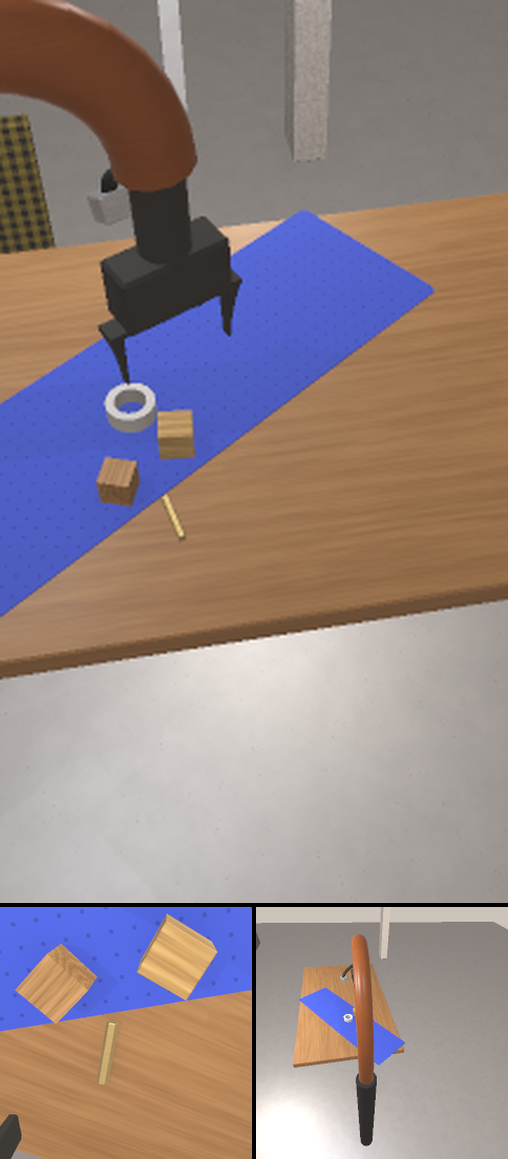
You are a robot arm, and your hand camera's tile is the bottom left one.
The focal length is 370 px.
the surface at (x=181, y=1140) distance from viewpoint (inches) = 11.8
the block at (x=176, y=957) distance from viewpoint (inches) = 8.1
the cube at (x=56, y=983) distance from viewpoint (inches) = 8.8
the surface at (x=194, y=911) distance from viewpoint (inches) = 8.9
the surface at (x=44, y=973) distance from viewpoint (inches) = 8.7
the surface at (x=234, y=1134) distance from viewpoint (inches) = 11.5
